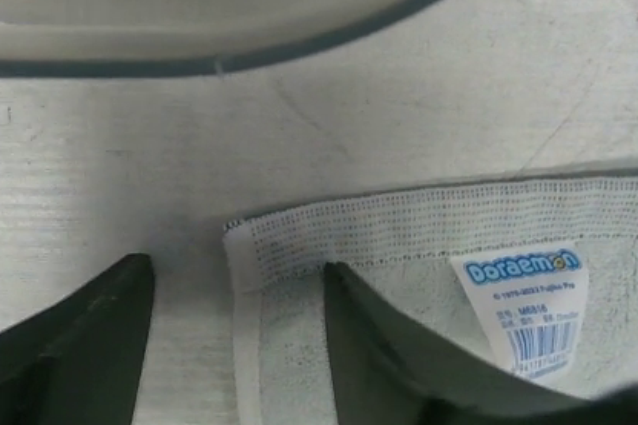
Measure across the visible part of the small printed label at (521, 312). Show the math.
Physical size ≈ 2.9 cm
Endpoints: (480, 321), (587, 300)
Apparent size = √((587 - 480)² + (321 - 300)²) = 109 px
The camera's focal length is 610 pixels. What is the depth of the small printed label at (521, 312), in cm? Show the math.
Distance = focal length × physical size / apparent size = 610 × 2.9 / 109 = 16.2 cm
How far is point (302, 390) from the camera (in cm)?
17.2
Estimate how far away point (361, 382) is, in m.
0.091
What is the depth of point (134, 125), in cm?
13.8
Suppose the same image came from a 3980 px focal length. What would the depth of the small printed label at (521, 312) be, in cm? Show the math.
Distance = focal length × physical size / apparent size = 3980 × 2.9 / 109 = 105.9 cm
